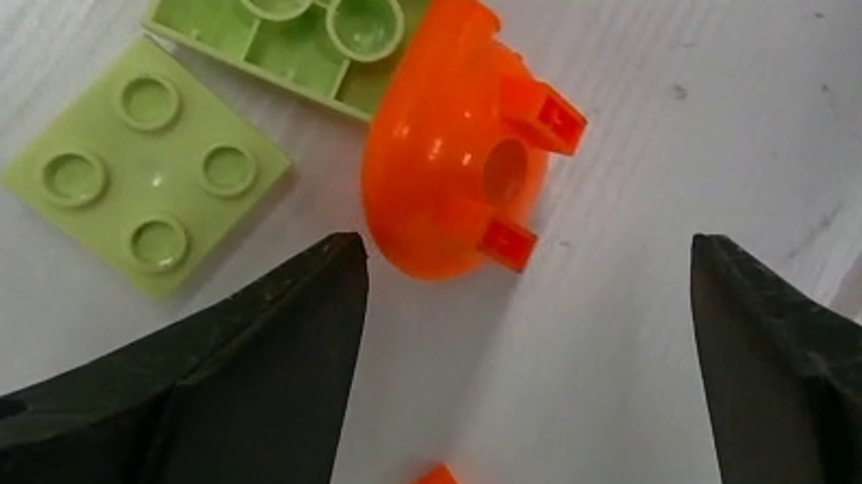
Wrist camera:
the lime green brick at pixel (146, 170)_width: 0.03 m
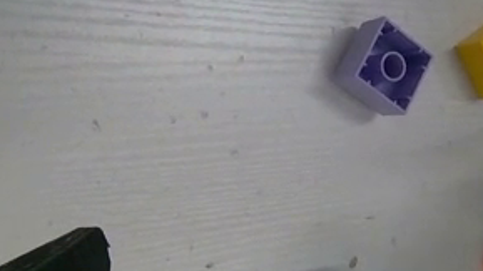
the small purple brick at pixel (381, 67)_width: 0.04 m
